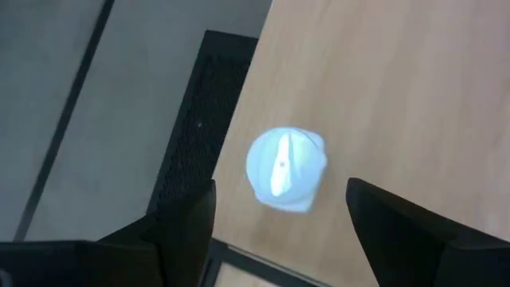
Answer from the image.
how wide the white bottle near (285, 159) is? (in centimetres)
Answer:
Approximately 3.9 cm.
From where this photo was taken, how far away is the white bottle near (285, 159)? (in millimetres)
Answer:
Approximately 127 mm.
